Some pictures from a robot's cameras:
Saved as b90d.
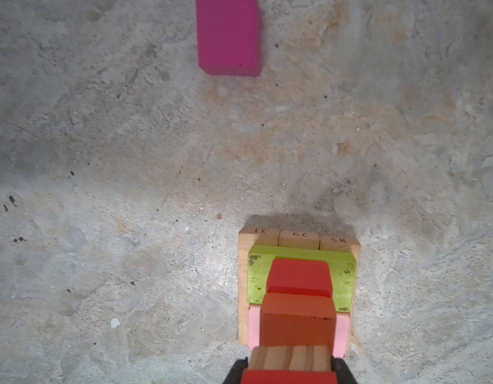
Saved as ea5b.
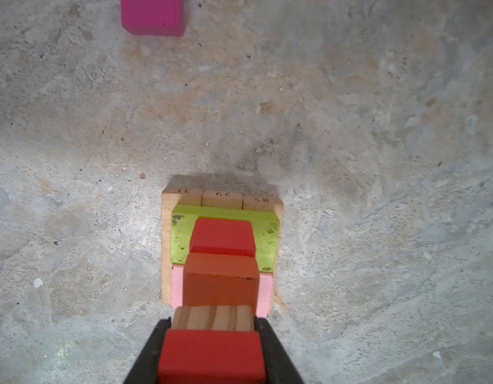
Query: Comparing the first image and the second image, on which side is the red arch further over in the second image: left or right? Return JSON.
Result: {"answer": "left"}
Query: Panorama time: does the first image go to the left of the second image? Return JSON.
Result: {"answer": "yes"}
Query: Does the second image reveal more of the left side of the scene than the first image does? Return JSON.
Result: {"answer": "no"}
